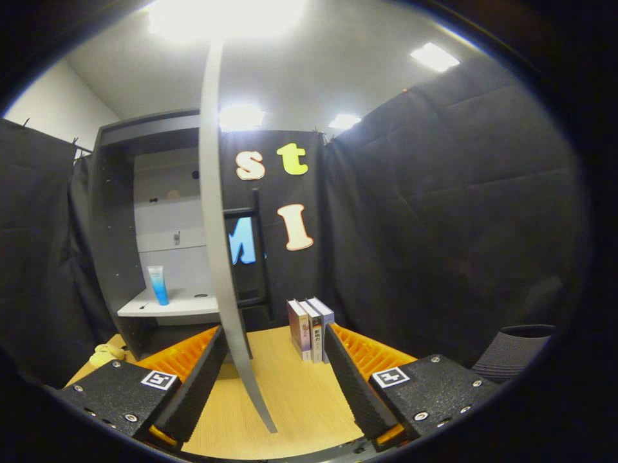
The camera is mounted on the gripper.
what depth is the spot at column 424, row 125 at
Approximately 690 millimeters.
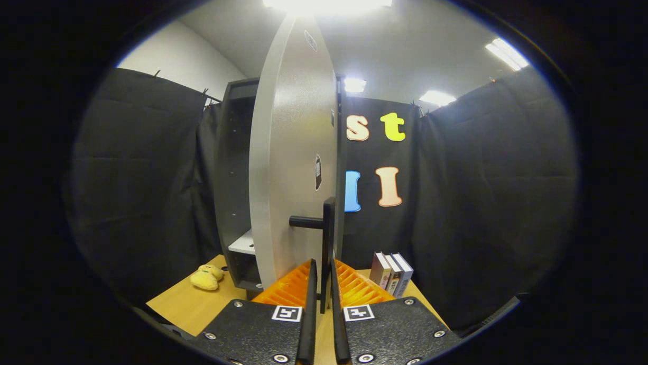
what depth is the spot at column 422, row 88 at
Approximately 2047 millimeters.
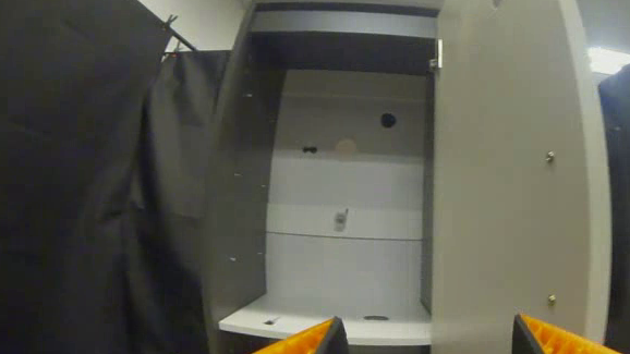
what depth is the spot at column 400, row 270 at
Approximately 733 millimeters.
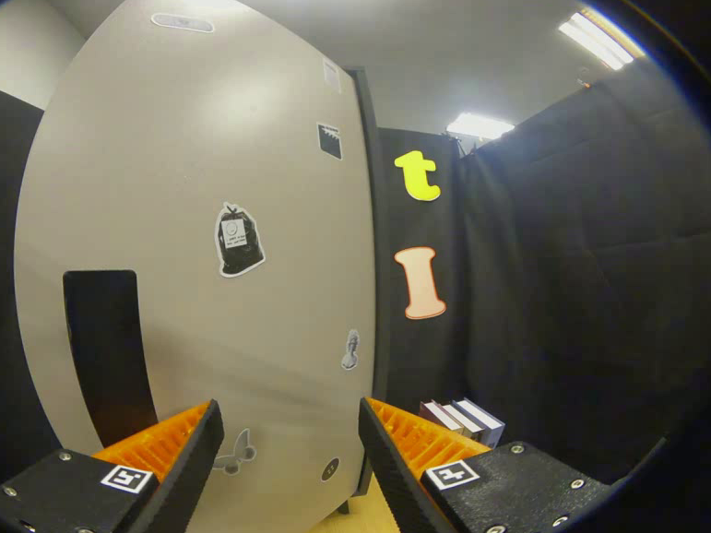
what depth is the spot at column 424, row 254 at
Approximately 1179 millimeters.
